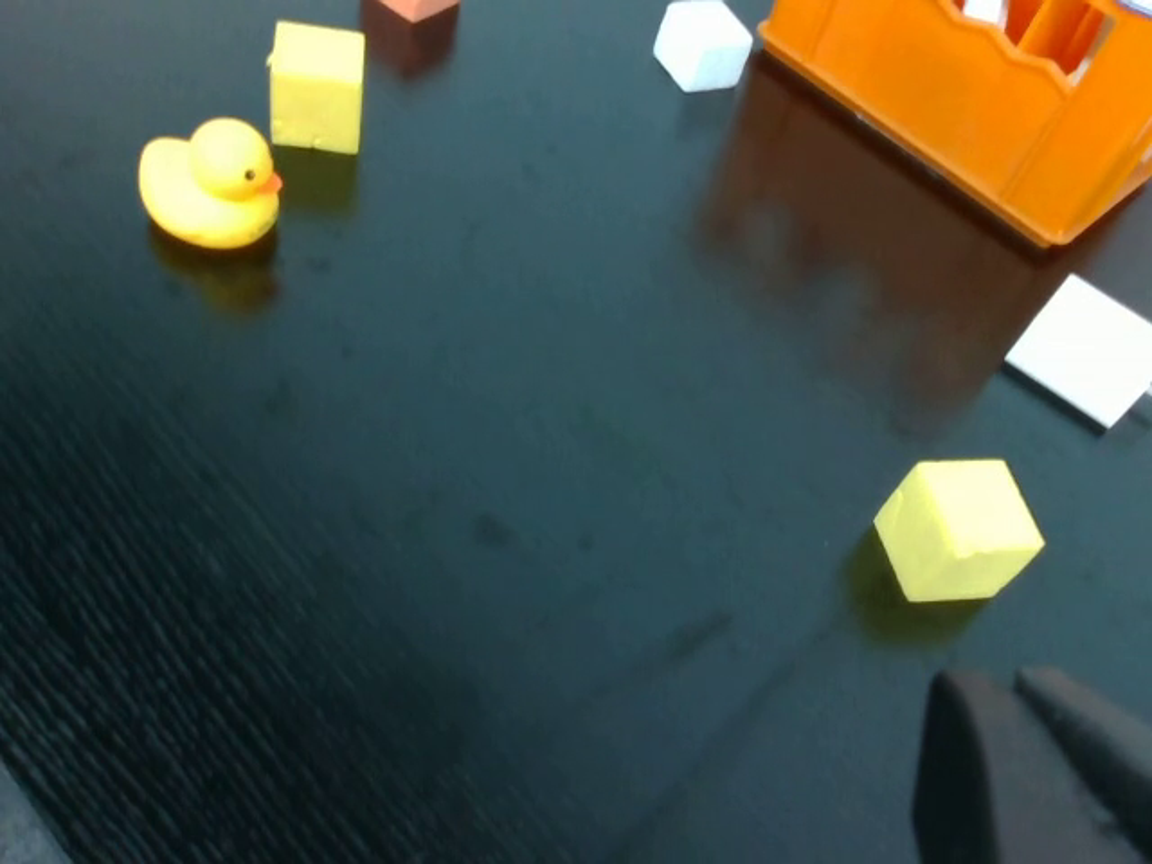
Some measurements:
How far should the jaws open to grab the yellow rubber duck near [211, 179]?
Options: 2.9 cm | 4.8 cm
4.8 cm

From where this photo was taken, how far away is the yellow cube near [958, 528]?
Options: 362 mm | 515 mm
362 mm

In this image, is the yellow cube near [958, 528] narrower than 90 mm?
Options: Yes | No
Yes

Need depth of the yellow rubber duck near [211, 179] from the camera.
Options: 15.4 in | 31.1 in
15.4 in

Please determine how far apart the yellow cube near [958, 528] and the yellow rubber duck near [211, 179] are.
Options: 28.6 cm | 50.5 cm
28.6 cm

